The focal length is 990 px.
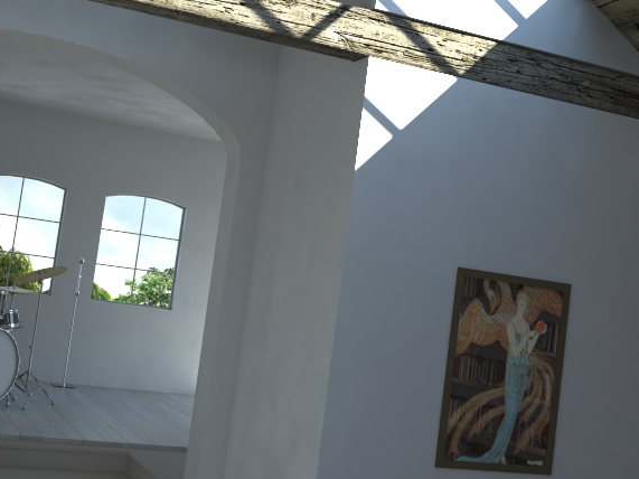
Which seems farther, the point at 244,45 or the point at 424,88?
the point at 244,45

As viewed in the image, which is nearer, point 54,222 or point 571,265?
point 571,265

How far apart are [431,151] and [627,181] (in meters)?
1.30

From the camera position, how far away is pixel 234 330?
6.14 meters

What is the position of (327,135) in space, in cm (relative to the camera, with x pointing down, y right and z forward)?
(-57, 4, 543)

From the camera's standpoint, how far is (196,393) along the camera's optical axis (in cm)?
628

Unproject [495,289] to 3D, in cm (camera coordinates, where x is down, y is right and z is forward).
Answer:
(27, 94, 541)

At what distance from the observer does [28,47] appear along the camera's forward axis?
299 inches

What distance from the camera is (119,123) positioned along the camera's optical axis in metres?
11.0

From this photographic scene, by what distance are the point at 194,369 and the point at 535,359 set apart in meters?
6.49

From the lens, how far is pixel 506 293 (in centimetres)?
544

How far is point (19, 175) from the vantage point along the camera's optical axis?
34.8ft

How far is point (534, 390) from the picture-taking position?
18.1 feet

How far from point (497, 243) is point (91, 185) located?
6517 millimetres

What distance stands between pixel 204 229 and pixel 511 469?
6.58 meters

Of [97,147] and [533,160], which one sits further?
[97,147]

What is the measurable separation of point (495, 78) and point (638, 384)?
1944 millimetres

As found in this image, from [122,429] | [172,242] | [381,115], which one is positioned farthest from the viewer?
[172,242]

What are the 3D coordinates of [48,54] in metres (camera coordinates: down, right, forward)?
(-1.48, -2.16, 7.75)

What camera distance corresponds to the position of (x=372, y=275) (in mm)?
5103

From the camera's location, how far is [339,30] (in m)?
5.04

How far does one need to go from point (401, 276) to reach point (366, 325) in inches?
12.4

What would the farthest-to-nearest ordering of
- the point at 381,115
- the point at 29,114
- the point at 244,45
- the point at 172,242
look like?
the point at 172,242, the point at 29,114, the point at 244,45, the point at 381,115
